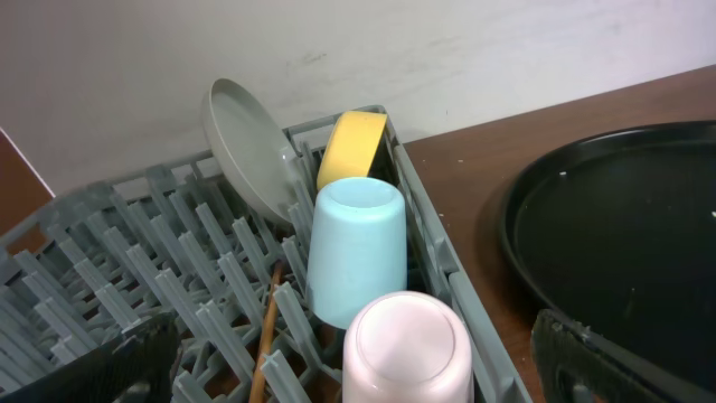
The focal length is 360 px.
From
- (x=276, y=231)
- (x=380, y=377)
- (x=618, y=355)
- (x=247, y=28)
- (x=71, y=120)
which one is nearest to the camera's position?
(x=618, y=355)

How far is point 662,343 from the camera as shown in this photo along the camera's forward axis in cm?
23.3

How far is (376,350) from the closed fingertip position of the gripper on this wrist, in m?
0.070

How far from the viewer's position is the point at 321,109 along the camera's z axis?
0.587m

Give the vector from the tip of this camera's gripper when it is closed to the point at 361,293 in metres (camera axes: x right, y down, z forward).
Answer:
(0.003, 0.024, 0.135)

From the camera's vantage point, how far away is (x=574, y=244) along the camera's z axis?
32.4cm

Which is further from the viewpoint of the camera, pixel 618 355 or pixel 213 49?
pixel 213 49

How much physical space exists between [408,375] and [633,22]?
0.649 metres

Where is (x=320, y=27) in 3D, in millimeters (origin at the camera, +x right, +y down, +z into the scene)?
(-56, -254, 527)

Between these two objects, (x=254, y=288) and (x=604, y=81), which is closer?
(x=254, y=288)

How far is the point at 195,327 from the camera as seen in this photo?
314 mm

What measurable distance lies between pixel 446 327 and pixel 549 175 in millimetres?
319

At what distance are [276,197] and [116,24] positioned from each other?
36.6cm

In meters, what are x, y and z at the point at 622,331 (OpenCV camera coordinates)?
(0.180, 0.089, 0.246)

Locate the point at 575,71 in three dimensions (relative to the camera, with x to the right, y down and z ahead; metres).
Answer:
(0.343, -0.208, 0.571)

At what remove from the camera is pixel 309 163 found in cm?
51.7

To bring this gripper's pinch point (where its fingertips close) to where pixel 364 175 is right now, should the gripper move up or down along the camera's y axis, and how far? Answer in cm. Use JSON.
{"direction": "up", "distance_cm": 6.0}

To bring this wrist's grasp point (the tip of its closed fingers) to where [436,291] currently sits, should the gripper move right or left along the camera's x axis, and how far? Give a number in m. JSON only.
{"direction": "right", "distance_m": 0.056}

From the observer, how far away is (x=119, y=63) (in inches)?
21.20

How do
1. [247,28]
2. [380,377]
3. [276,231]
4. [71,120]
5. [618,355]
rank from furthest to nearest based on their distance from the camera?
[71,120] > [247,28] > [276,231] > [380,377] > [618,355]

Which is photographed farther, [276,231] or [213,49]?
[213,49]

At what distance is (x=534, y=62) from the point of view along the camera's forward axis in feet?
1.845

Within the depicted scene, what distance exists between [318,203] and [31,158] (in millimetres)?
652

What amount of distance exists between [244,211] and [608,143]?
44.4cm

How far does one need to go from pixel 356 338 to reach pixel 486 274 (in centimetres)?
19.7

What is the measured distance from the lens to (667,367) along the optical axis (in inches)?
8.69

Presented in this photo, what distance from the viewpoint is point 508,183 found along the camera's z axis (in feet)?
1.435
